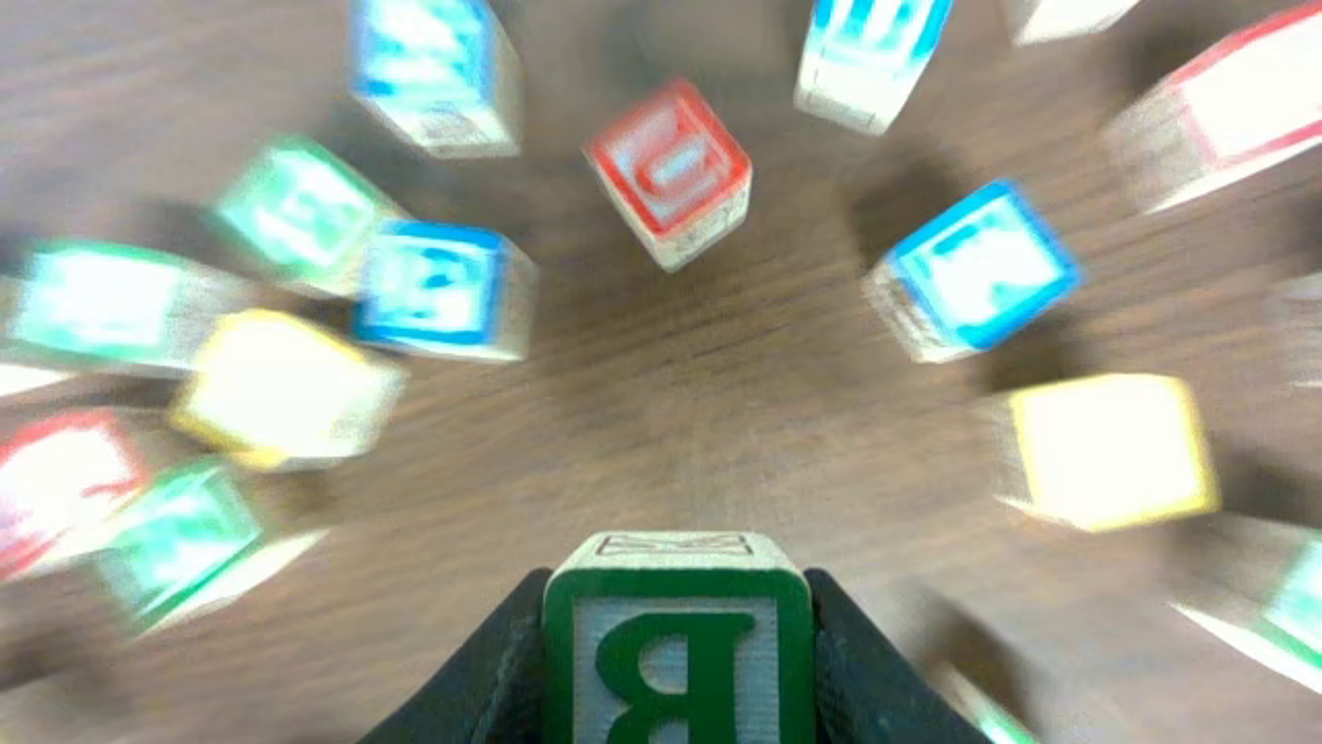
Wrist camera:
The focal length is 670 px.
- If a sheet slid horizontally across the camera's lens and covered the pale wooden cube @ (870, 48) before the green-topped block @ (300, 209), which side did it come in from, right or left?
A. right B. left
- A
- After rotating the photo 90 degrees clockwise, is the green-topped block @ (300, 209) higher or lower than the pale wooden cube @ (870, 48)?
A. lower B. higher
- B
